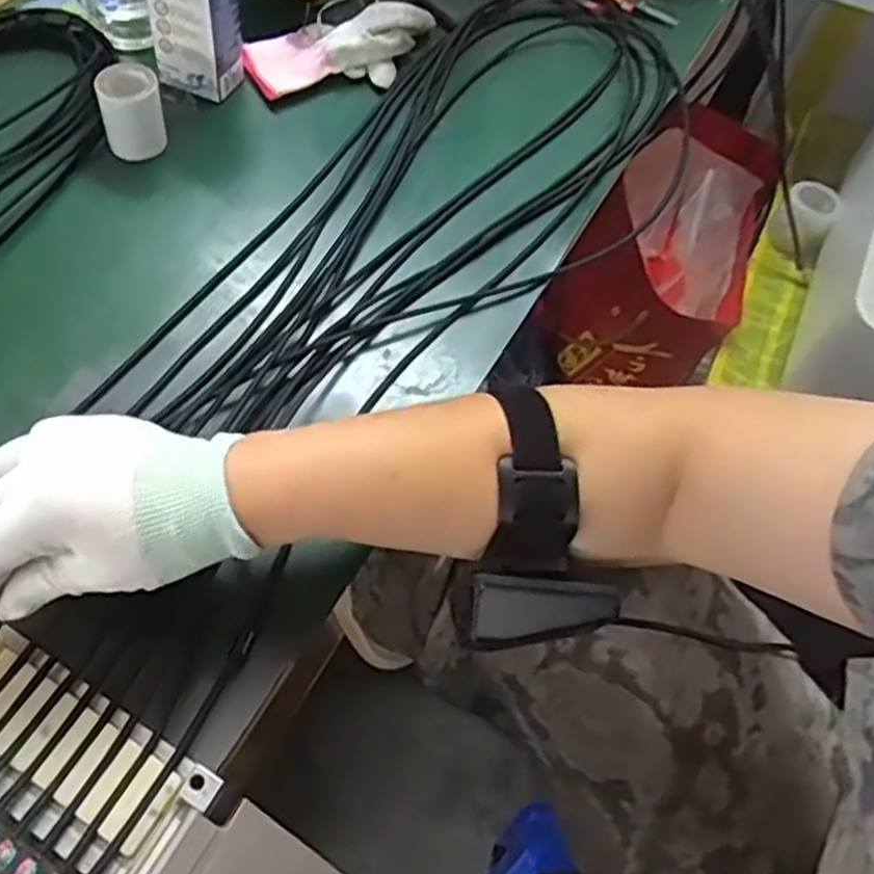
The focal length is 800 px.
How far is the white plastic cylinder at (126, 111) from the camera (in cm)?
55.8
